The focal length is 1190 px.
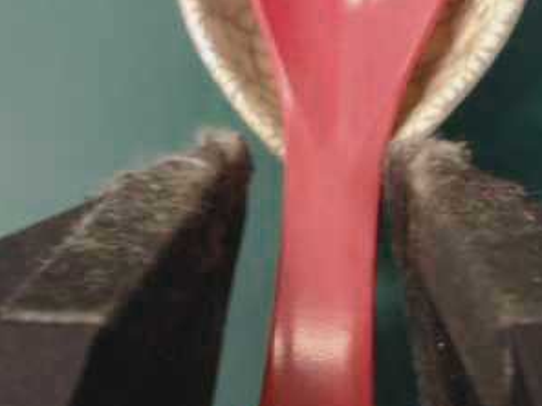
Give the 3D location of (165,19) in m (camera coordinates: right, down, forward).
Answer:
(-0.019, -0.034, 0.217)

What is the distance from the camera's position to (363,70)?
0.609 ft

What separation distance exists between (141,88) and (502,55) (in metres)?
0.064

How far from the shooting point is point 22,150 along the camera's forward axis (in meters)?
0.206

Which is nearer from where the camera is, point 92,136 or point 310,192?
point 310,192

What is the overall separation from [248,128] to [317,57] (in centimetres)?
2.4

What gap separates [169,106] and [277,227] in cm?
3.0

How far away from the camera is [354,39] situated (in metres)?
0.188

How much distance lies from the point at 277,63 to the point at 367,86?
15 mm

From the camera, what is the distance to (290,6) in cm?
19.1

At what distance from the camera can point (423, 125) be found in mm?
183

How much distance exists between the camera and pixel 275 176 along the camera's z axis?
201 millimetres

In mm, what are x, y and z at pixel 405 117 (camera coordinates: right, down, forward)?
(21, -13, 186)

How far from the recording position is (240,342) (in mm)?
190

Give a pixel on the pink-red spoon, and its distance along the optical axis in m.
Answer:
(346, 22), 0.190 m

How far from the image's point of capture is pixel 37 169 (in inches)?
8.04

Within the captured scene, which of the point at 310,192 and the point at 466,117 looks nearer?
the point at 310,192
